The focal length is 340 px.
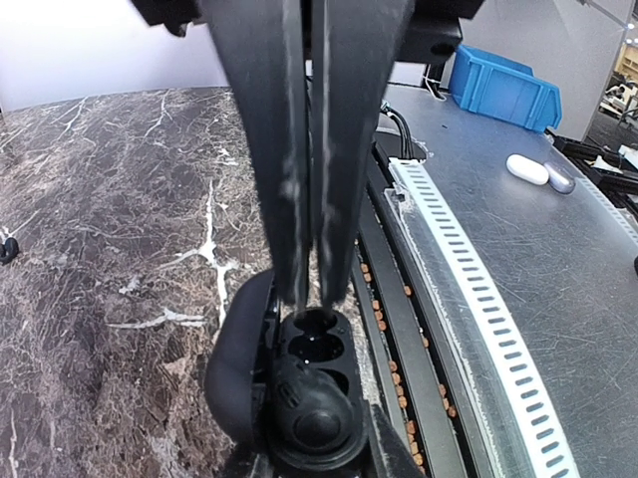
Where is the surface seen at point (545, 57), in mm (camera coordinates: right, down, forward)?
(756, -590, 810)

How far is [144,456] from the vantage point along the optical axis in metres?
0.148

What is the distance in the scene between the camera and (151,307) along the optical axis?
22.2cm

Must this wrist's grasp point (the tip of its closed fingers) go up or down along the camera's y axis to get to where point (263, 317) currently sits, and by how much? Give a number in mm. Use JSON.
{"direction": "up", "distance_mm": 35}

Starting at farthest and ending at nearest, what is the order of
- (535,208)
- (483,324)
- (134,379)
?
(535,208) > (483,324) > (134,379)

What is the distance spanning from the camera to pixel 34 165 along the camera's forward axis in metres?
0.339

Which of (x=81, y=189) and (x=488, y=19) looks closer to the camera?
(x=81, y=189)

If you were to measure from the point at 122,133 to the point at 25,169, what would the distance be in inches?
5.75

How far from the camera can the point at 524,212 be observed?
35.5cm

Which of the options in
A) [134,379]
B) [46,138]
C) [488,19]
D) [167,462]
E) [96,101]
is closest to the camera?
[167,462]

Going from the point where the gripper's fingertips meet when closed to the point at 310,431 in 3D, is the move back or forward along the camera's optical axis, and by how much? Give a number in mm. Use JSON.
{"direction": "back", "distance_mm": 30}

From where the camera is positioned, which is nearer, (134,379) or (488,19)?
(134,379)

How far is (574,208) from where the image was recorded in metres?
0.382

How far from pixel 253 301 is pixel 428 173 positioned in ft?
1.150

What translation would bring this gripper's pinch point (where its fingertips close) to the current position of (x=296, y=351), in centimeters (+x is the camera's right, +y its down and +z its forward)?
(-0.7, -2.0, 0.9)

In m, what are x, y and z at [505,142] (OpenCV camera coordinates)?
(0.335, -0.168, 0.507)

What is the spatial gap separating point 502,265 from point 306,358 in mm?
256

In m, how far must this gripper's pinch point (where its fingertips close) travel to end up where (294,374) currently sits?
0.034

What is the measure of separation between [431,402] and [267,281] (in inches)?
6.22

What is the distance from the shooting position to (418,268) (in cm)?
27.4

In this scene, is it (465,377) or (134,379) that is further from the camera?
(465,377)

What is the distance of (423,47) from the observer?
3.66 inches

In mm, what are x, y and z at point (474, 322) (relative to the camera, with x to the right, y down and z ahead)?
(124, 62, 236)

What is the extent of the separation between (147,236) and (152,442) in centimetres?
17.3

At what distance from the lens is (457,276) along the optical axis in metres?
0.270

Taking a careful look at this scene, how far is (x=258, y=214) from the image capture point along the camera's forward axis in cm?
30.6
